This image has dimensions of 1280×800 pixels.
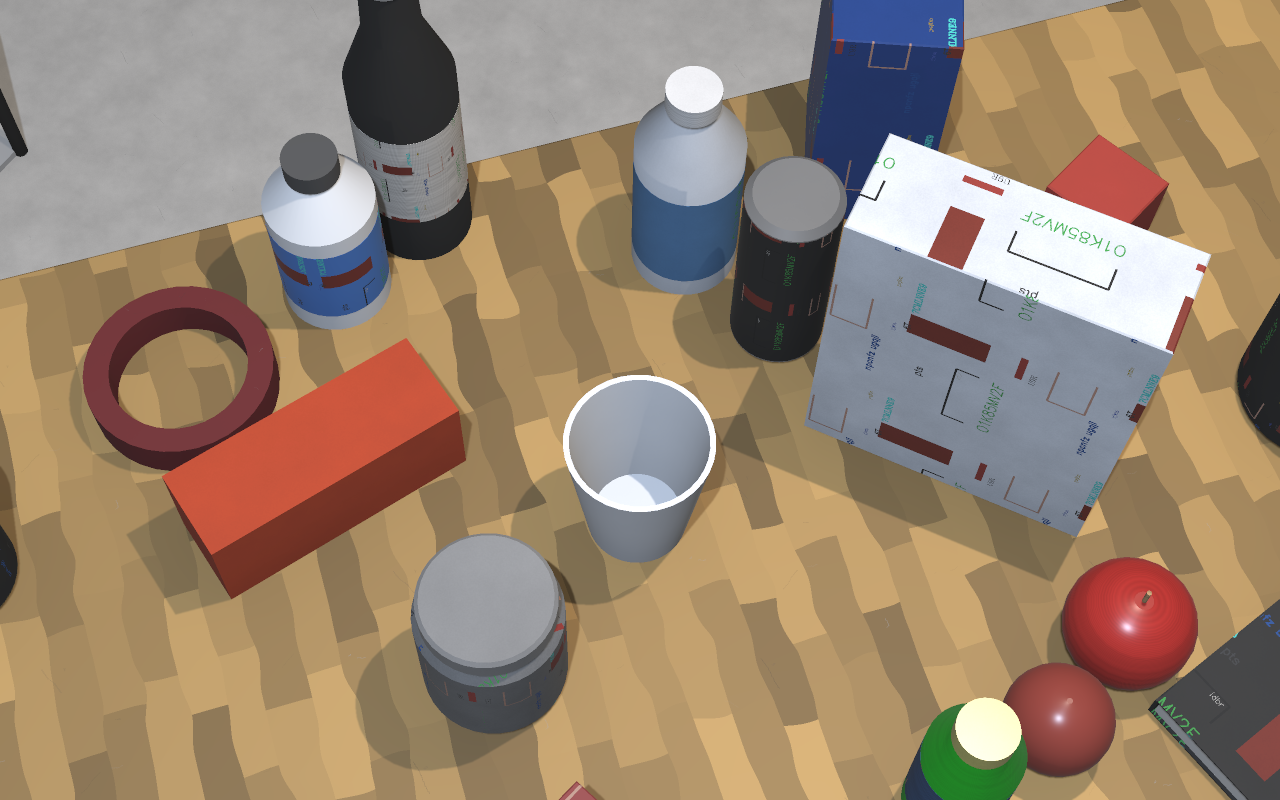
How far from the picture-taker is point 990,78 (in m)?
1.20

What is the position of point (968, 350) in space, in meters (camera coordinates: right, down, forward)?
(0.160, -0.024, 0.946)

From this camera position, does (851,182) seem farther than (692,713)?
Yes

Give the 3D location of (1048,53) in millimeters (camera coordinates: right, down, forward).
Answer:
(254, -215, 1209)

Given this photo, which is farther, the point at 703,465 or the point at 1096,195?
the point at 1096,195

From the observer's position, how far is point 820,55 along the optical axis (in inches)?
42.66

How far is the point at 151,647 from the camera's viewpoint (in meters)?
1.02

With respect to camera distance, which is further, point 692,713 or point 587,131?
point 587,131

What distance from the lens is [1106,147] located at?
1.12m

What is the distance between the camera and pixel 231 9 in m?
2.34

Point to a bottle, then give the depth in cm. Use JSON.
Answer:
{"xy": [326, 234], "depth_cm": 102.8}

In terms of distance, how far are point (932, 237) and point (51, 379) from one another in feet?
1.66

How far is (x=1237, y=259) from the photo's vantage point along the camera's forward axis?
44.90 inches

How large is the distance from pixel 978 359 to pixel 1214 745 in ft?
0.77

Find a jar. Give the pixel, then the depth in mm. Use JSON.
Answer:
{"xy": [490, 633], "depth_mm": 922}

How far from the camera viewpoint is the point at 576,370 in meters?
1.10

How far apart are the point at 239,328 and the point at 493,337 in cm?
14.2

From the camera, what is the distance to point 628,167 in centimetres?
116.4

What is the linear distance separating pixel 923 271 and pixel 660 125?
0.610ft
